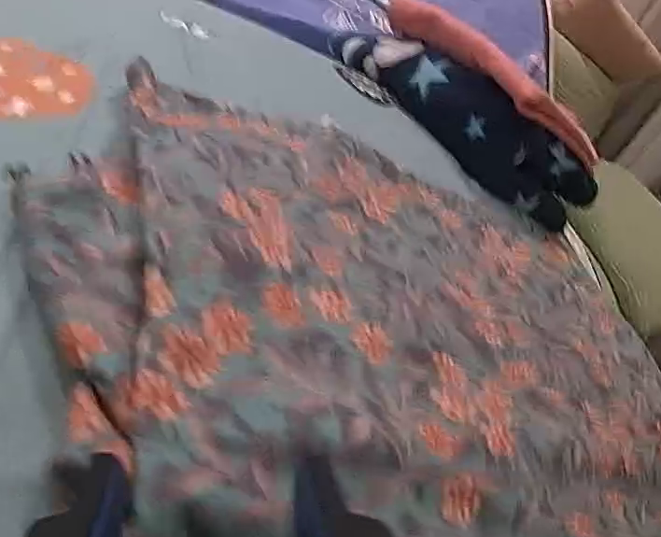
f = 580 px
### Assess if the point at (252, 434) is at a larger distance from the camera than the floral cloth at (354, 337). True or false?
False.

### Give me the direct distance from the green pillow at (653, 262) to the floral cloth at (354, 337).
Around 1.262 m.

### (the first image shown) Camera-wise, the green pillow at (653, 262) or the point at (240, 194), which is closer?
The point at (240, 194).

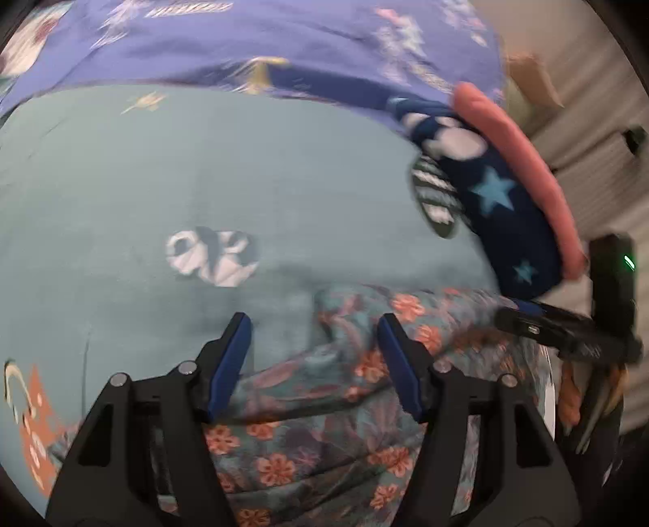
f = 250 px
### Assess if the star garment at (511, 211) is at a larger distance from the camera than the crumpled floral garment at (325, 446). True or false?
True.

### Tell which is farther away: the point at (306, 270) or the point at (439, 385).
The point at (306, 270).

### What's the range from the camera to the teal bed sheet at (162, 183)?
Around 0.127 m.

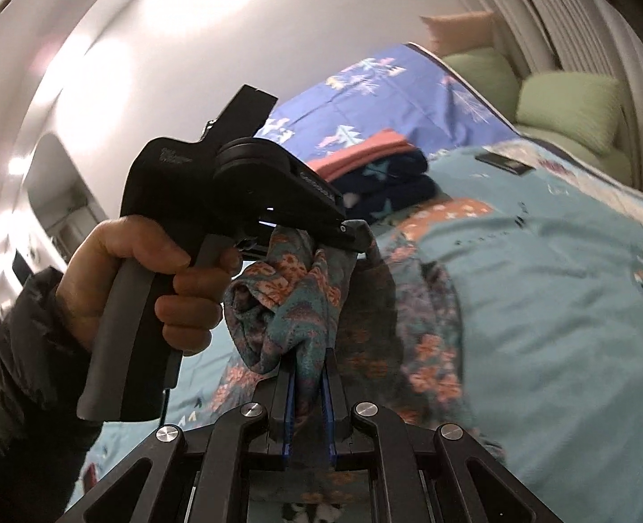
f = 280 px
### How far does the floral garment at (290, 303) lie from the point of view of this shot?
Around 0.114 m.

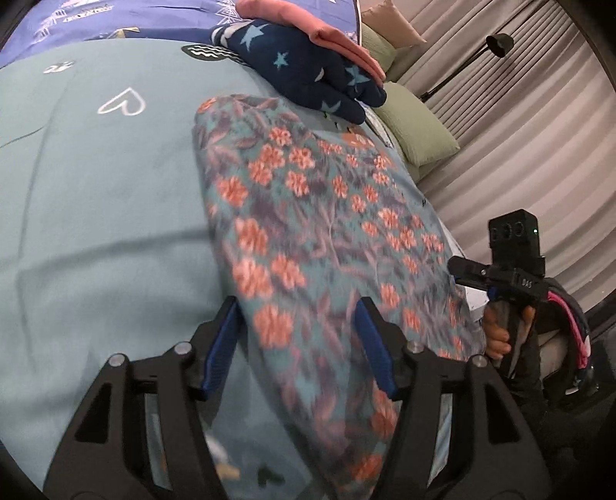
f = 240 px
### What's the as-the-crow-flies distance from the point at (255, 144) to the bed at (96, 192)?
Around 0.103 m.

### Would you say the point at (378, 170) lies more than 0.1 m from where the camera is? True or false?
True.

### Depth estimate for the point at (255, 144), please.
Around 0.143 m.

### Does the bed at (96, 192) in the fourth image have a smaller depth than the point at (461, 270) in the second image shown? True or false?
True.

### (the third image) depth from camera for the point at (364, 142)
Around 0.421 m.

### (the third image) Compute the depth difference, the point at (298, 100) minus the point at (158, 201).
Around 1.079 m.

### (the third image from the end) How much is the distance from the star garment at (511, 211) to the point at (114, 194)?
Around 0.354 m.

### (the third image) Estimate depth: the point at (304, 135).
Around 1.096 m.

